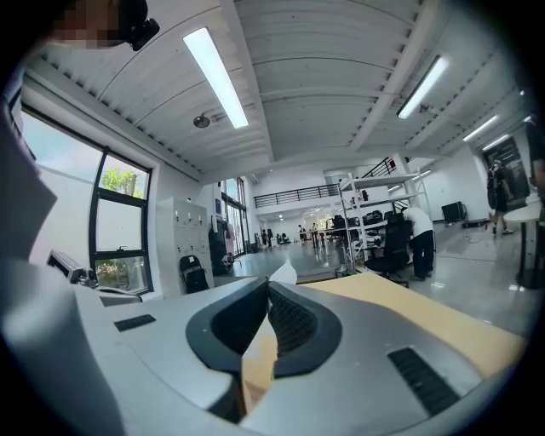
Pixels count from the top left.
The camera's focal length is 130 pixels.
Query: What distance separates point <200, 174> from the camera?
Result: Approximately 2.83 m
Query: distance from camera to point <178, 229>?
Result: Approximately 1.62 m
Query: Need to know if point <372, 238> is further from the camera than point <244, 167>.
Result: No
